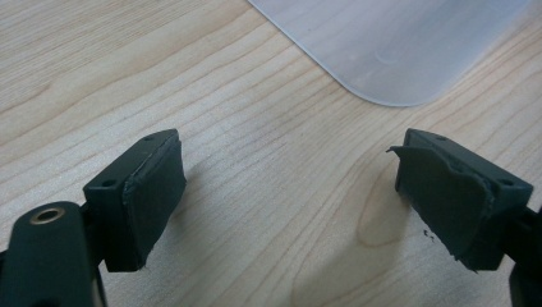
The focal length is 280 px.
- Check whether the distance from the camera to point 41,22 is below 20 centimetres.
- yep
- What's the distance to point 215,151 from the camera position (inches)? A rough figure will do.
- 4 inches
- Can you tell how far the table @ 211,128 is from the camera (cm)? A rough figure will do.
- 11 centimetres
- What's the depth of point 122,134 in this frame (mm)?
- 113 millimetres
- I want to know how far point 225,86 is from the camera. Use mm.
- 122 millimetres
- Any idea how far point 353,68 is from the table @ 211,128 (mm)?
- 69 millimetres
